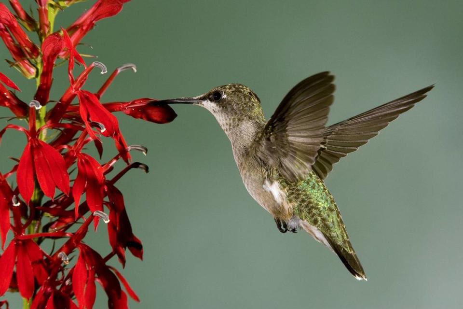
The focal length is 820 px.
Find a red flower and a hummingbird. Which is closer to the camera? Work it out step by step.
Red flower: pixel (121, 227), depth ~ 21.3 cm
Hummingbird: pixel (298, 152), depth ~ 23.9 cm
Depths: 21.3 < 23.9
Closer: red flower
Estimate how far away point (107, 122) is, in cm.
20.3
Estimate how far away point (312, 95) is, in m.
0.217
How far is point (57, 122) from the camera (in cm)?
21.2
